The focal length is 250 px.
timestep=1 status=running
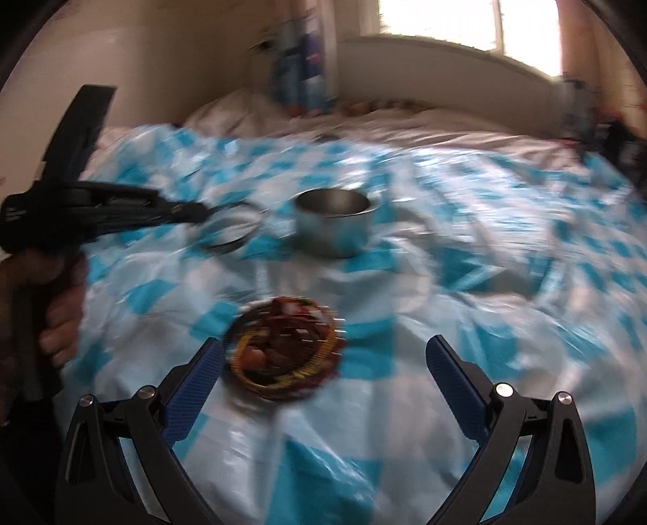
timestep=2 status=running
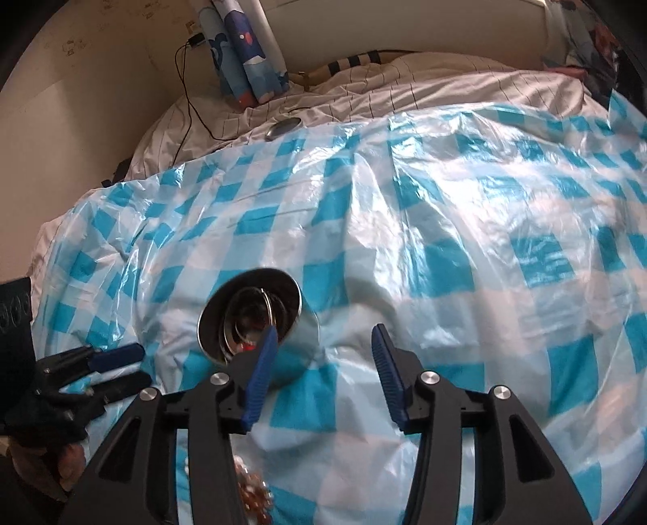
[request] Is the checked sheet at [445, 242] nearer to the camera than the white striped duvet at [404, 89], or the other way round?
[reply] The checked sheet
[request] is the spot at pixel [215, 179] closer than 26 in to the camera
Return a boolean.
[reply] True
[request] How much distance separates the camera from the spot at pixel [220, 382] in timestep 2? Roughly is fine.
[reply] 3 in
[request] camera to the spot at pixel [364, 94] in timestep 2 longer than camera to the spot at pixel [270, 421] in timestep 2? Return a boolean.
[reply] True
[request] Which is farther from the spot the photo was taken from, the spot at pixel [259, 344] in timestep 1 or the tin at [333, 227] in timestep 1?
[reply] The tin at [333, 227] in timestep 1
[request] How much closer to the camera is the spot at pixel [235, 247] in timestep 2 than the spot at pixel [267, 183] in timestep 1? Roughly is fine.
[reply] 4 in
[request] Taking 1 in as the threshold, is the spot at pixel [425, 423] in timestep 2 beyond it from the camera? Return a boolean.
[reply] True
